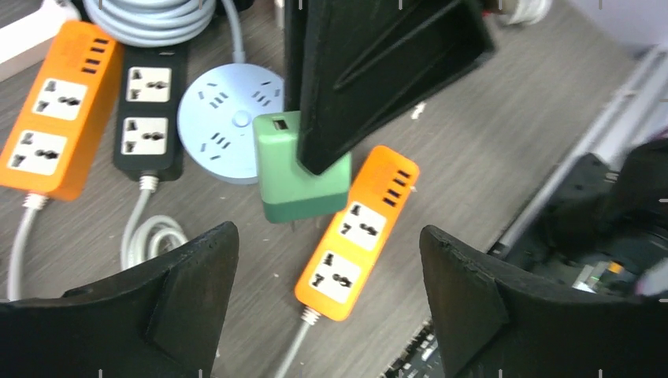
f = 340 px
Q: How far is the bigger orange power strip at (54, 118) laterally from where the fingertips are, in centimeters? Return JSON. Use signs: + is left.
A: {"left_cm": 22.9}
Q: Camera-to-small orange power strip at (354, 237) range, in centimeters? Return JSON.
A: {"answer_cm": 29.3}
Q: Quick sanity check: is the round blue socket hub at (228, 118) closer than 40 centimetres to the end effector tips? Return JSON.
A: {"answer": true}
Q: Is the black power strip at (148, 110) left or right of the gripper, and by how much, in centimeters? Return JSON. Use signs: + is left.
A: {"left_cm": 15.8}
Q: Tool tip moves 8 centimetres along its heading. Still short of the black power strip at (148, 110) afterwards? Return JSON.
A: {"answer": true}
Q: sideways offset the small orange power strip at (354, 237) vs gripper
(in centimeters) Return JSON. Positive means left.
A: {"left_cm": -2.1}
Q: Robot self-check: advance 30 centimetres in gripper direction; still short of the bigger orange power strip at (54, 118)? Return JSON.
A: {"answer": false}
